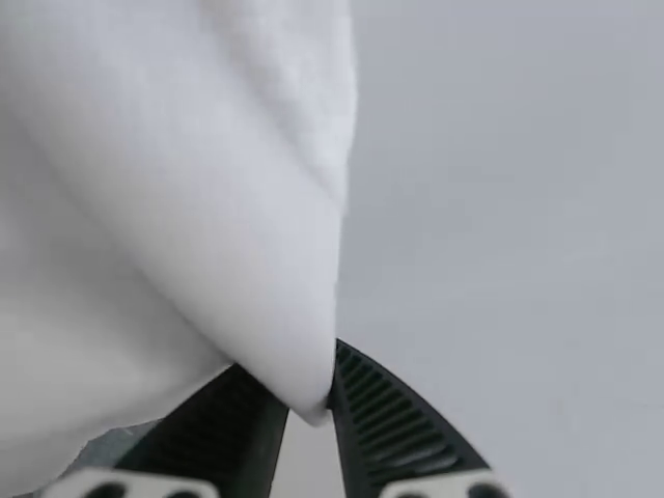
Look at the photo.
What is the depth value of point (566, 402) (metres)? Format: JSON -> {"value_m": 0.450}
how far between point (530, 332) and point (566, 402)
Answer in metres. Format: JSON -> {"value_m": 0.081}
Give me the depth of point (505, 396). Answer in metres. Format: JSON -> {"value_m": 0.443}
